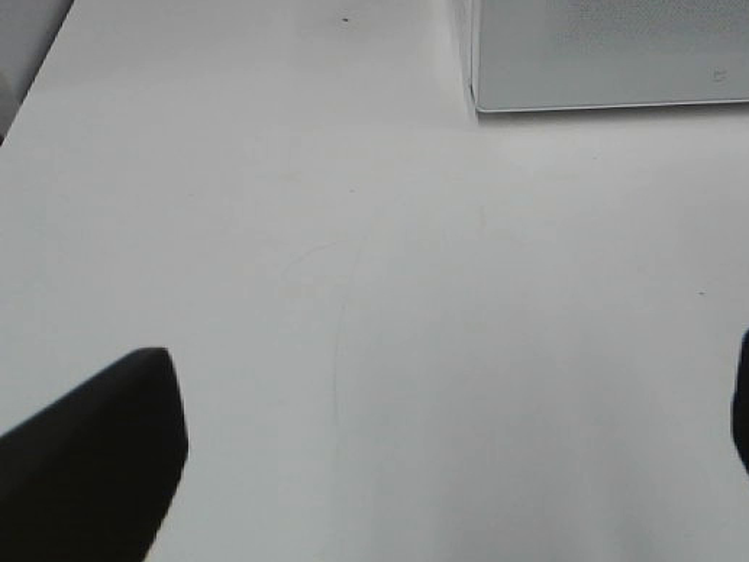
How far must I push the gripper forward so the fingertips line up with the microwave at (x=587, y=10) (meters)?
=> 0.392 meters
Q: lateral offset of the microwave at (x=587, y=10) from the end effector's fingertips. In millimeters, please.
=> right: 89 millimeters
